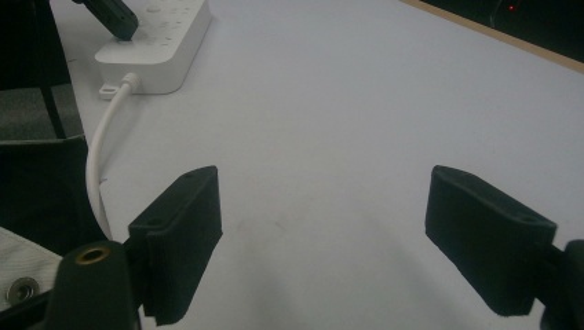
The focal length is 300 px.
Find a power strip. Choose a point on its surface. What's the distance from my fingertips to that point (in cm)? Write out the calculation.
Where the fingertips would meet: at (315, 182), depth ≈ 11.2 cm
Power strip: at (157, 57), depth ≈ 26.5 cm
Forward = object depth - fingertip depth = 26.5 - 11.2 = 15.3 cm
Right of the fingertips ≈ -12.8 cm
Down from the fingertips ≈ -10.2 cm
Distance = sqrt(forward^2 + right^2 + down^2) = sqrt(15.3^2 + (-12.8)^2 + (-10.2)^2) = 22.4 cm
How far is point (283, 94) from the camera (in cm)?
28.9
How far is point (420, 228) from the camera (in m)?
0.189
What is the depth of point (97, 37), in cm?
35.3
